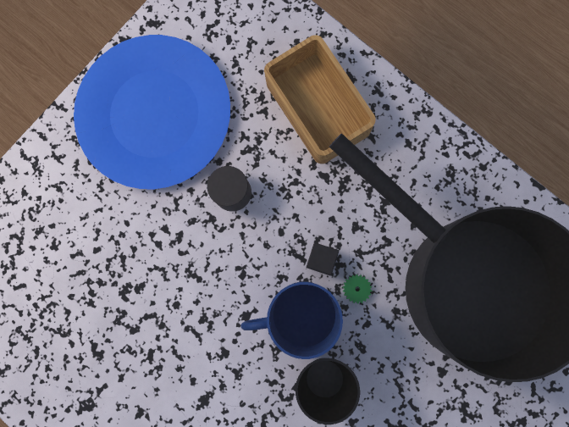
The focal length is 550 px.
**Question:** Give me the range from the camera to the plate seen at (151, 112).
**Answer:** 78.9 cm

**Question:** What's the camera's distance to the surface at (494, 353)?
**Answer:** 73.4 cm

**Question:** What is the depth value of the pot seen at (494, 284)?
**Answer:** 74.5 cm

**Question:** Along the viewing direction, how far away is the block seen at (323, 258)?
**Answer:** 72.5 cm

**Question:** Of the surface at (298, 90) and the surface at (320, 419), which is a longer way from the camera?
**Answer:** the surface at (298, 90)

**Question:** Compute the depth of the mug seen at (301, 320) in camera coordinates.
**Answer:** 74.7 cm

